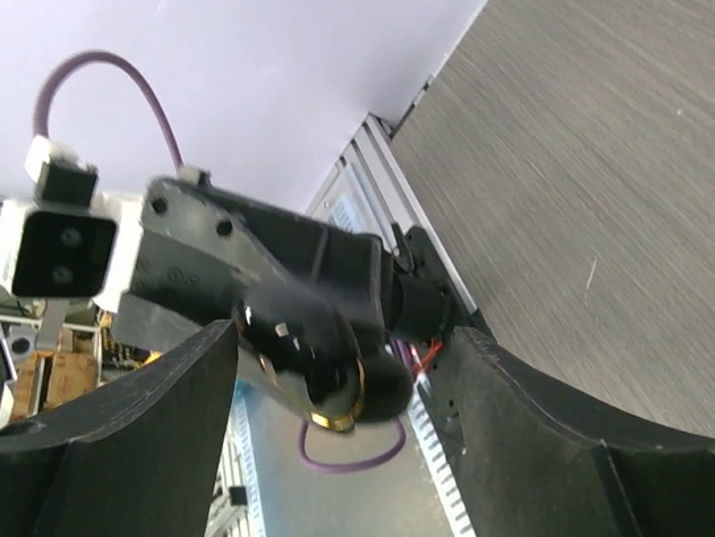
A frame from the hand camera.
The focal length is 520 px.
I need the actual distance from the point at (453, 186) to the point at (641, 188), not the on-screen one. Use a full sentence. The actual distance between the point at (453, 186) and the point at (641, 188) is close to 7.7 inches.
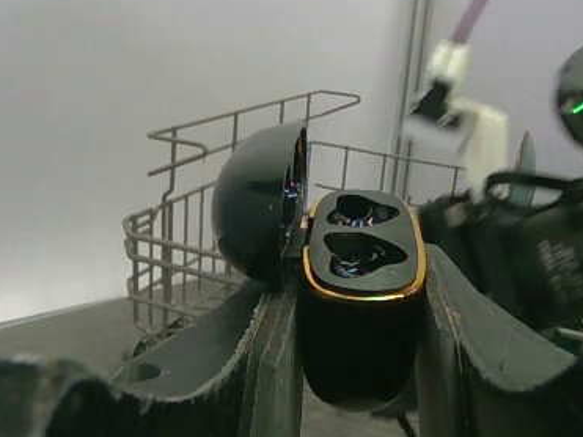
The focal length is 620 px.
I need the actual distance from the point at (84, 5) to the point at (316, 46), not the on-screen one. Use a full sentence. The actual distance between the point at (84, 5) and the point at (316, 46) is close to 13.4 inches.
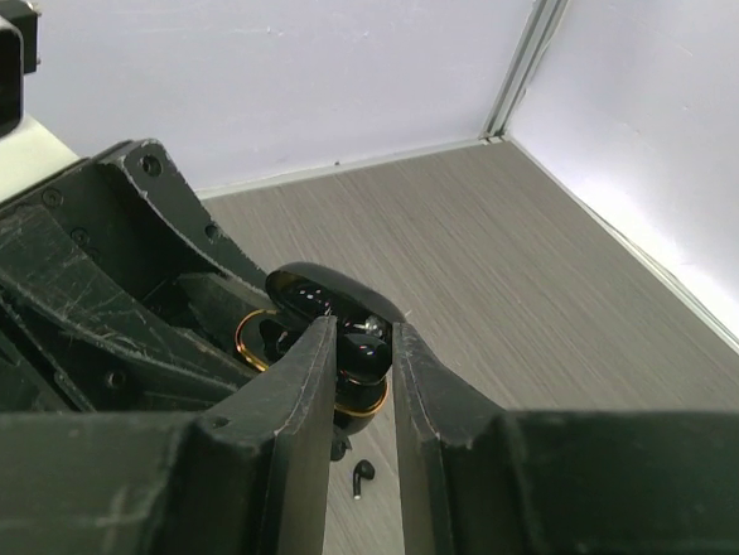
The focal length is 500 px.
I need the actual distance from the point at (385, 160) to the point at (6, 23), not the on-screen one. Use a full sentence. The actual distance between the point at (385, 160) and the point at (6, 23) is close to 24.4 inches.
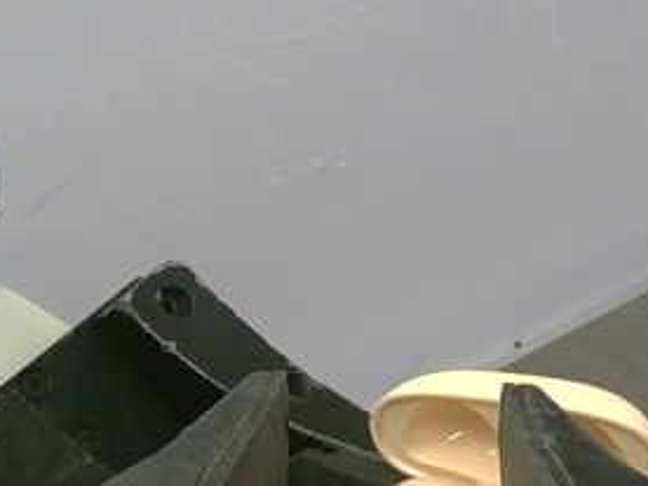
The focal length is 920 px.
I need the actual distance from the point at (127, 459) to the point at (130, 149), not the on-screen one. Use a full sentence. The actual distance between the point at (127, 459) and the point at (130, 149) is close to 15.9 inches.
